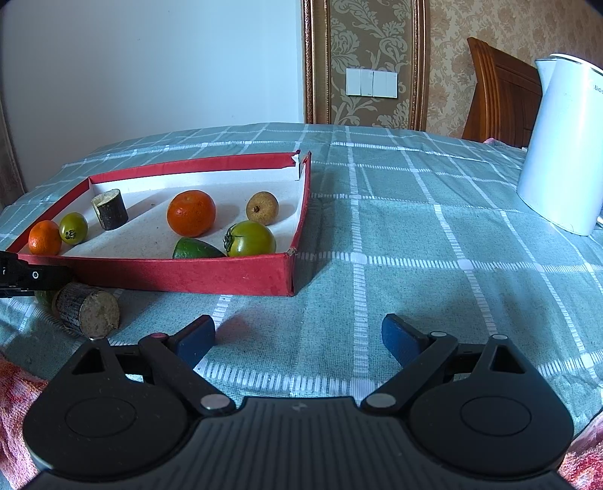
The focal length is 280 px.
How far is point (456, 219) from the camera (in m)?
0.257
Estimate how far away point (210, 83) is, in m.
0.757
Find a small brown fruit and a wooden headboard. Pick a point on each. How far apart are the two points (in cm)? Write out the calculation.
Small brown fruit: at (262, 206), depth ≈ 23.3 cm
Wooden headboard: at (507, 96), depth ≈ 72.5 cm
Offset in the image plane ≈ 98.8 cm
Depth offset = 72.5 - 23.3 = 49.2 cm
Straight-line distance = √(offset in the image plane² + depth offset²) = √(98.8² + 49.2²) = 110.4 cm
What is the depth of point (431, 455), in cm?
3.8
